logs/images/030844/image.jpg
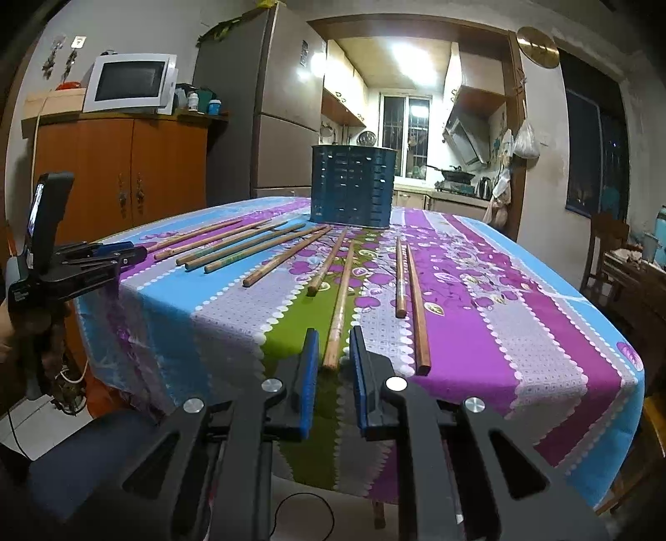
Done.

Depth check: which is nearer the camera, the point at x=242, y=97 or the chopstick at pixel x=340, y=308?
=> The chopstick at pixel x=340, y=308.
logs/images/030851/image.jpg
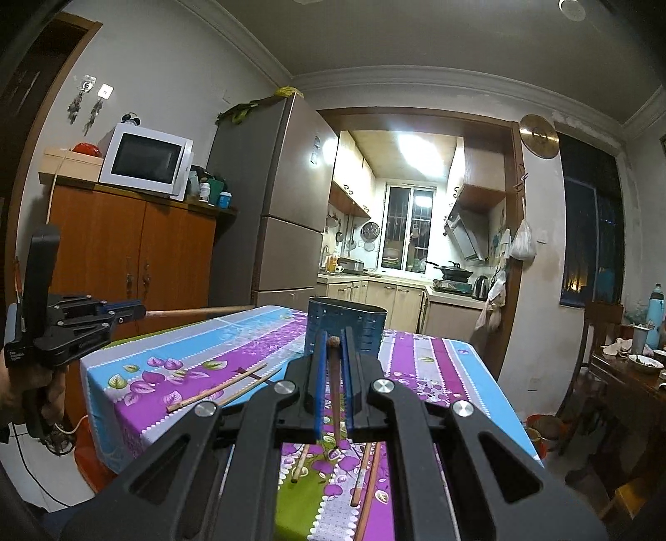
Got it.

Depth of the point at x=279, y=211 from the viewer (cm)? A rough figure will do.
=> Around 117 cm.
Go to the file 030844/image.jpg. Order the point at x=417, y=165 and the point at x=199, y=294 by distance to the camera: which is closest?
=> The point at x=199, y=294.
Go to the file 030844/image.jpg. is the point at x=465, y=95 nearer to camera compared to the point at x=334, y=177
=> No.
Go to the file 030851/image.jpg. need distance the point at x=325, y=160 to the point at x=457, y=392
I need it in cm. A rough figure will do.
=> Around 144 cm.
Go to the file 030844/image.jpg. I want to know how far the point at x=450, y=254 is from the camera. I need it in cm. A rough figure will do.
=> Around 31 cm.
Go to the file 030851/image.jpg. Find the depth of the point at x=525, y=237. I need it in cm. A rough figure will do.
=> Around 123 cm.
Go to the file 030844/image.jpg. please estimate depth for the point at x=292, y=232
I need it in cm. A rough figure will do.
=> Around 37 cm.
